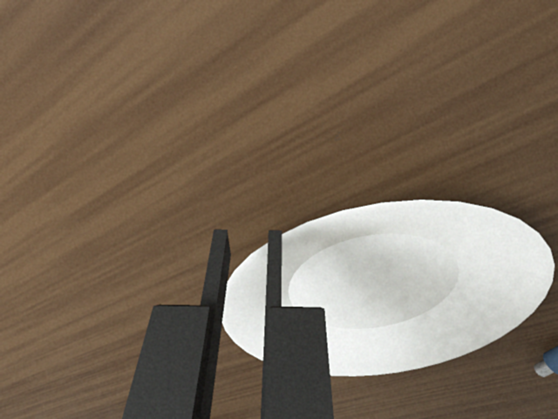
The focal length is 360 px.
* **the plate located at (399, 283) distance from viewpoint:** 19cm
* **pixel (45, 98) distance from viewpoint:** 12cm
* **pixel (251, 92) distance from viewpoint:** 12cm
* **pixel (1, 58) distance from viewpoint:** 11cm
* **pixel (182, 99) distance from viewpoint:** 12cm
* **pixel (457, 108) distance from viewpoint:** 12cm
